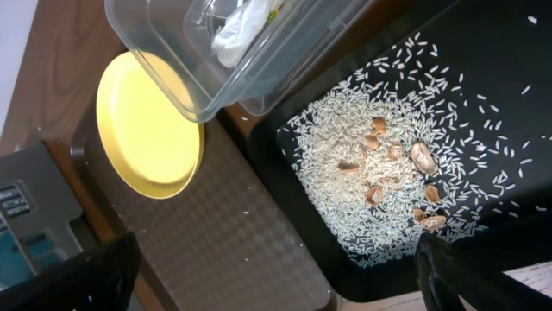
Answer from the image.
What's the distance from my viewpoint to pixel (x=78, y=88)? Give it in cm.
43.0
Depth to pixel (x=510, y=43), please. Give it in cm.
18.9
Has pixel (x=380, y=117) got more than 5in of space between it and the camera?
yep
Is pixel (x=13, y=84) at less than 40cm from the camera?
nope
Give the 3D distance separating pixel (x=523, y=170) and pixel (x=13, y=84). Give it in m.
0.749
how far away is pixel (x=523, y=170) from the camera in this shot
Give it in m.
0.202
